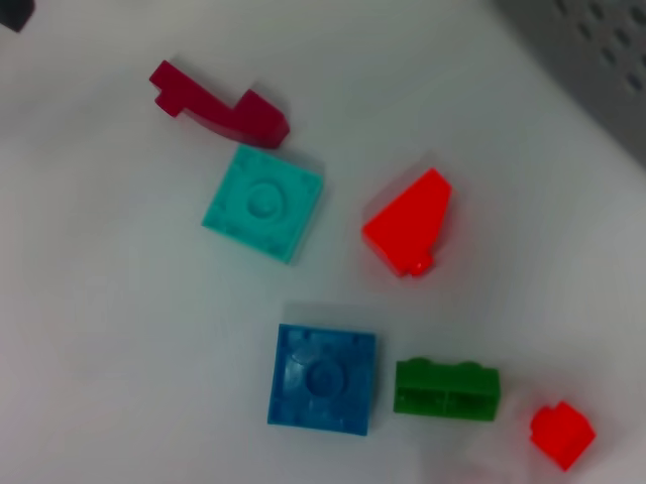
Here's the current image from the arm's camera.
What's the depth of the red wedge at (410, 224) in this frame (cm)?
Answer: around 19.7 cm
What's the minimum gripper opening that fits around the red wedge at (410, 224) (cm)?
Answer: around 2.0 cm
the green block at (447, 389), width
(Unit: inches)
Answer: around 0.6 in
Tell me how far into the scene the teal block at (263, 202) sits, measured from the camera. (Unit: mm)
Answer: around 207 mm
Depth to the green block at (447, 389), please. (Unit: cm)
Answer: around 18.6 cm
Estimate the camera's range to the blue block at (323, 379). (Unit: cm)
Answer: around 19.4 cm
